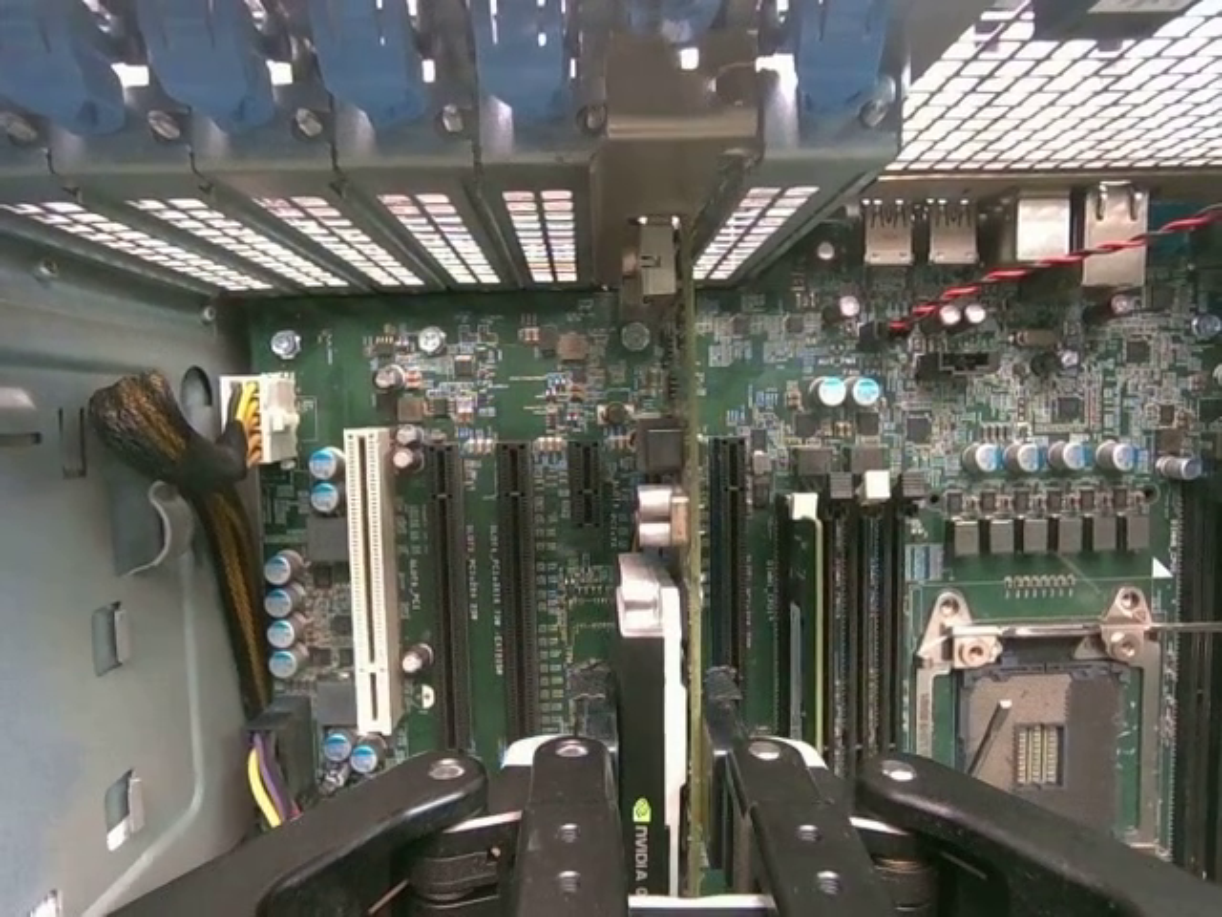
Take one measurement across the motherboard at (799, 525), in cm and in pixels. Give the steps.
Real span ≈ 27.9 cm
Edges: (261, 495), (1194, 548)
Span in the image = √((1194 − 261)² + (548 − 495)²) = 935 px
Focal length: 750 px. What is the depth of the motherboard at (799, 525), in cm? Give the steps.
Distance = focal length × real span / span in the image = 750 × 27.9 / 935 = 22.4 cm
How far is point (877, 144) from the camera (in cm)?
11.0
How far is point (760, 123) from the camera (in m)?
0.108
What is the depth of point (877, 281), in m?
0.215
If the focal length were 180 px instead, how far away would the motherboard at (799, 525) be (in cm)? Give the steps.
Distance = focal length × real span / span in the image = 180 × 27.9 / 935 = 5.4 cm
